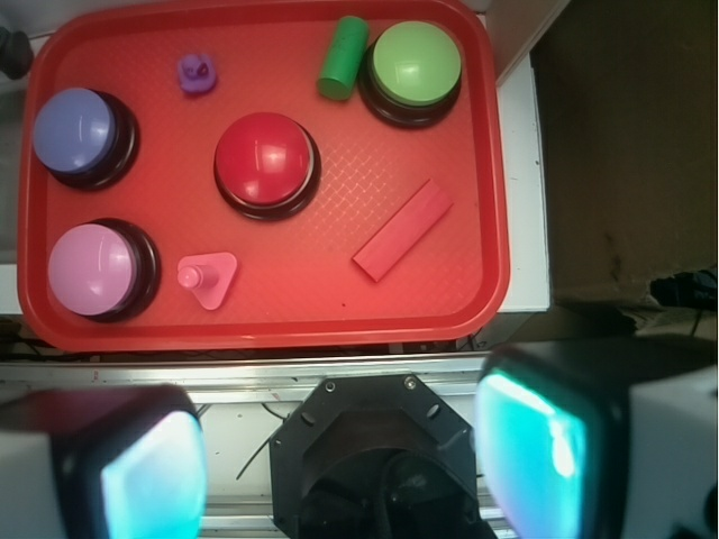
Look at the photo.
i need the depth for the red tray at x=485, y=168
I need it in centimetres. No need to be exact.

31 centimetres

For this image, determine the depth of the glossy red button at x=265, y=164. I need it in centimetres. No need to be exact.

28 centimetres

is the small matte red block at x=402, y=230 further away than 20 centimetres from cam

Yes

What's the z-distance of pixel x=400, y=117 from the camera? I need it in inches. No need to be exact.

12 inches

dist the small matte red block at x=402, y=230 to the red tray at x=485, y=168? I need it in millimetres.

88 millimetres

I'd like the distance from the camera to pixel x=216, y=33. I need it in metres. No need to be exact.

0.32 metres

